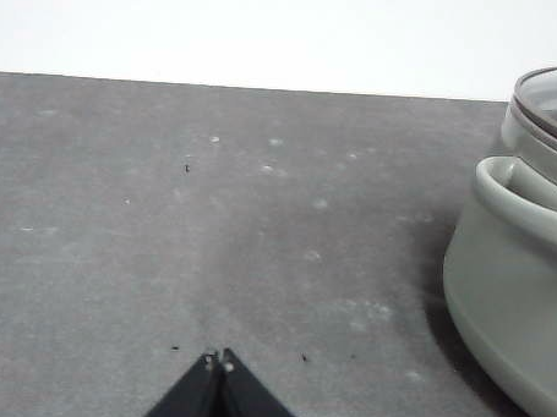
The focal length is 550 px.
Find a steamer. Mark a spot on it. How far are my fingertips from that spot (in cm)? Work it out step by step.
Where the fingertips would meet: at (218, 367), depth ~ 13.3 cm
Steamer: at (527, 292), depth ~ 24.6 cm
Forward = object depth - fingertip depth = 24.6 - 13.3 = 11.3 cm
Right of the fingertips ~ 13.6 cm
Down from the fingertips ~ -1.0 cm
Distance = sqrt(forward**2 + right**2 + down**2) = sqrt(11.3**2 + 13.6**2 + (-1.0)**2) = 17.7 cm
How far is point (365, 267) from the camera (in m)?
0.389
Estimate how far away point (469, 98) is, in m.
0.779
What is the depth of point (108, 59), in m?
0.722
